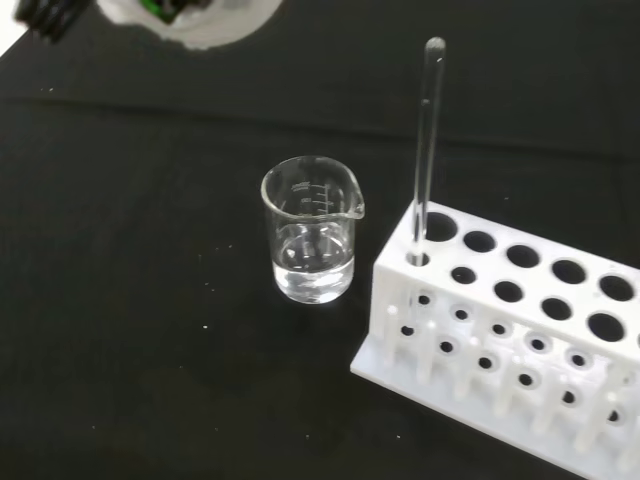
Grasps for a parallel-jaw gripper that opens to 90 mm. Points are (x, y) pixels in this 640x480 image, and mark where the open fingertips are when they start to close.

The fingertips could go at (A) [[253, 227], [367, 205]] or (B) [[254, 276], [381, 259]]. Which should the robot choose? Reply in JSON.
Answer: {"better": "A", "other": "slips"}

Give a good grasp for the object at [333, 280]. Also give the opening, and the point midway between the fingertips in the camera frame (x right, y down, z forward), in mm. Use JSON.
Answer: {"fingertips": [[250, 219], [373, 212]], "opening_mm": 90, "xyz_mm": [-8, -18, 446]}

